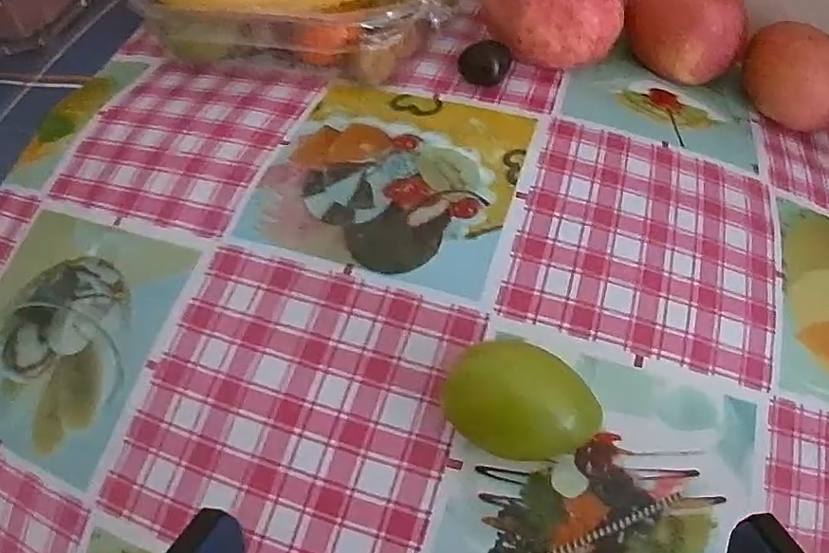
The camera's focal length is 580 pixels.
Query: Ignore everything else; how wide is the green fruit at (509,393)?
Result: around 4.8 centimetres
Query: Given the small dark fruit at (488,58) and the green fruit at (509,393), return the one farther from the camera.
Result: the small dark fruit
